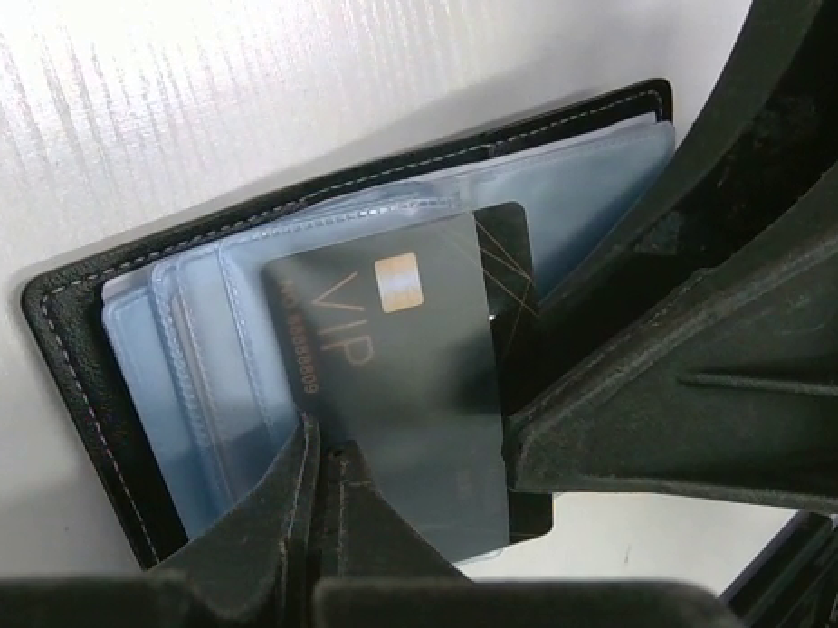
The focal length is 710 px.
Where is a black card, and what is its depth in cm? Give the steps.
Position in the image: (399, 377)
Edge pixels: (321, 419), (497, 378)
Span in the image = √((497 − 321)² + (419 − 378)²) = 181 px
Real span ≈ 3.9 cm
Depth = focal length × real span / span in the image = 710 × 3.9 / 181 = 15.3 cm
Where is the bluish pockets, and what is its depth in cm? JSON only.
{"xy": [207, 377], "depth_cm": 13.6}
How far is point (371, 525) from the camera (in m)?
0.09
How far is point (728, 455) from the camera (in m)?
0.14
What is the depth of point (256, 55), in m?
0.14
